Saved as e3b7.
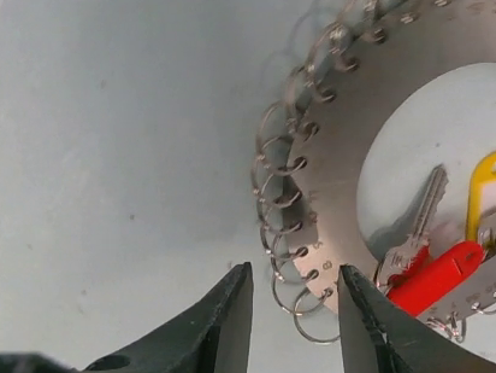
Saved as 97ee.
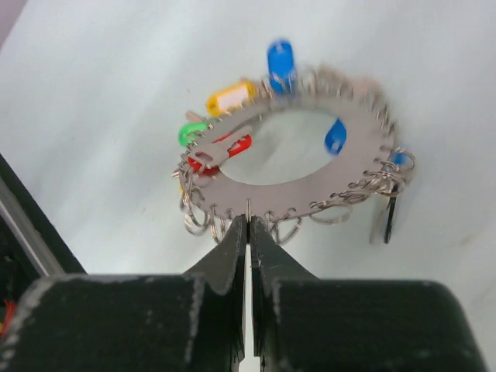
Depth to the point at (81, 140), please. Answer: 347 millimetres.
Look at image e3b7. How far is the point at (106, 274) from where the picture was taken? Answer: It's 161 millimetres away.
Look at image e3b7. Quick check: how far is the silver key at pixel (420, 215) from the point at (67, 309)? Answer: The distance is about 132 millimetres.
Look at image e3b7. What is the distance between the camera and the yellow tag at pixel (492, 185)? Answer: 179 millimetres, roughly.
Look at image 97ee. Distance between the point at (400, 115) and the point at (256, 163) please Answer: Estimated: 121 millimetres.
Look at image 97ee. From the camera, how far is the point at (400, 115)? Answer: Maybe 233 millimetres.
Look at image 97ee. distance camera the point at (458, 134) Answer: About 218 millimetres from the camera.
